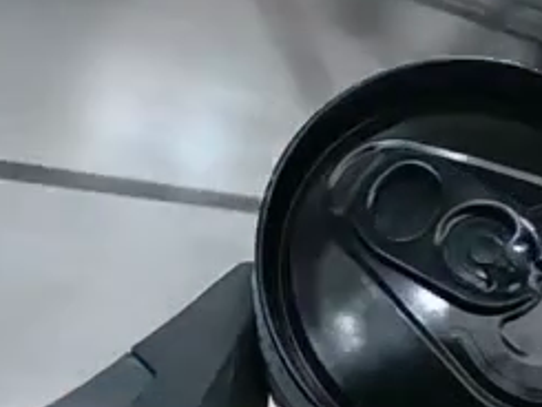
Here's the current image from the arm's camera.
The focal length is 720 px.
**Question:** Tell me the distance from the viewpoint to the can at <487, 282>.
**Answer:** 7.8 cm

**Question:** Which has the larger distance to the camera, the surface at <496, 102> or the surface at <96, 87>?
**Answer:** The surface at <96, 87>

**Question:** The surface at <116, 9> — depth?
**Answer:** 291.0 cm

